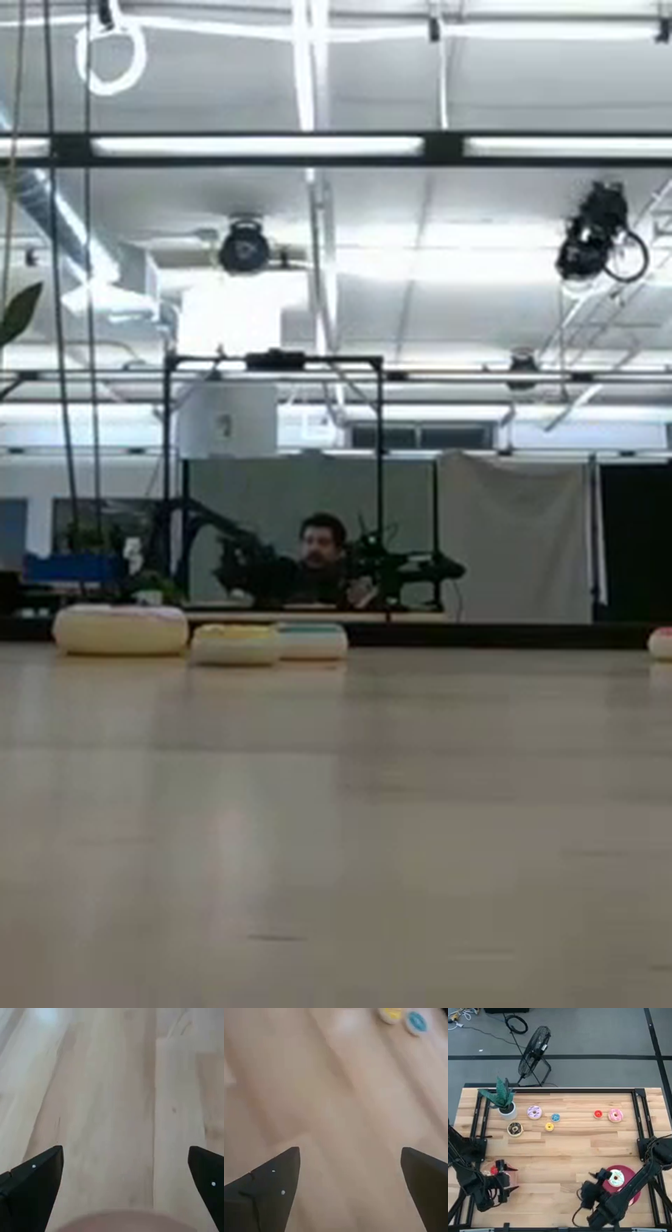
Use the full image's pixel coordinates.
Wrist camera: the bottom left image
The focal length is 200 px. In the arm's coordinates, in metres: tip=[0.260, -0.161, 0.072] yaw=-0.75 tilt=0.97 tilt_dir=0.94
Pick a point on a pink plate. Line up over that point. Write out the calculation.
Pink plate: at (114, 1221)
Where the gripper would land: (137, 1195)
Error right in the image ≈ -0.020 m
Error up in the image ≈ -0.020 m
Image right, in the arm's axes = (cos(yaw), sin(yaw)) = (cos(-0.75), sin(-0.75)) = (0.732, -0.682)
Image up, in the arm's axes = (-sin(yaw), cos(yaw)) = (0.682, 0.732)
Move = error right × image right + error up × image up = -0.020 × (0.732, -0.682) + (-0.020) × (0.682, 0.732) = (-0.028, -0.001) m
Target = tip + move = (0.260, -0.161) + (-0.028, -0.001) = (0.232, -0.162) m
Length of the move = √((-0.028)² + (-0.001)²) = 0.028 m
Lined up before moving (within 0.02 m)? 0.028 ≥ 0.02, so no
